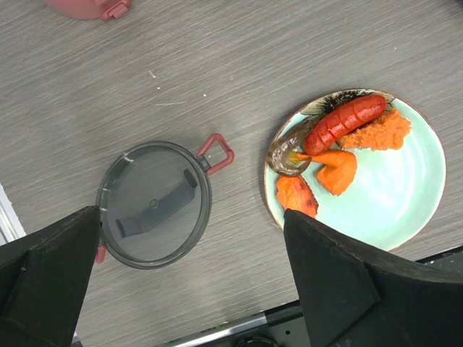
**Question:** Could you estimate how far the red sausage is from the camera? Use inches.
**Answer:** 12.7 inches

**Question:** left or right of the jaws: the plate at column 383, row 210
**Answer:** right

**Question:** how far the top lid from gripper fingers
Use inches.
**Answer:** 9.9 inches

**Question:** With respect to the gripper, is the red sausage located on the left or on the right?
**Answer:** right

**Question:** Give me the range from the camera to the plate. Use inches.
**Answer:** 14.6 inches

